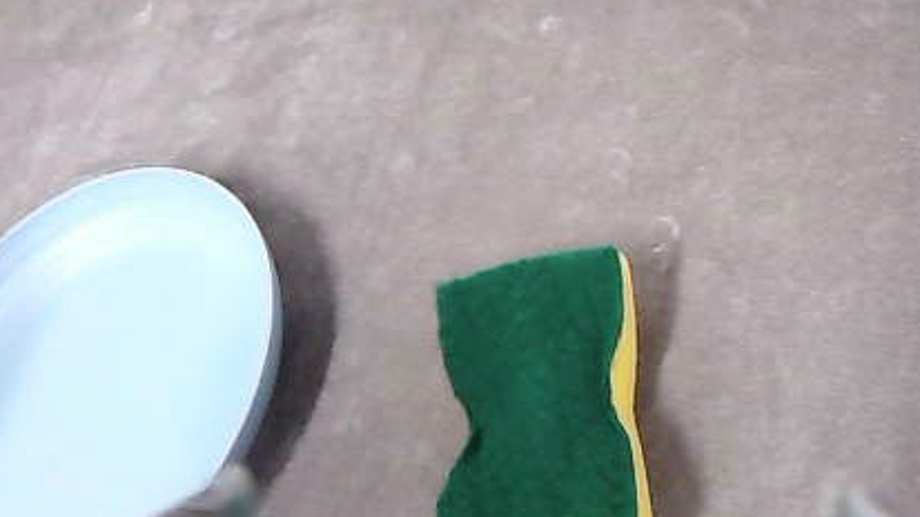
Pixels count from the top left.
Q: Imagine arms parked at each side of the frame. Which arm, left or right, would need to stretch more to reach the plate at (92, 368)?
A: Right
Q: Relative to the plate at (92, 368), is the camera's pointing error a leftward one?
A: No
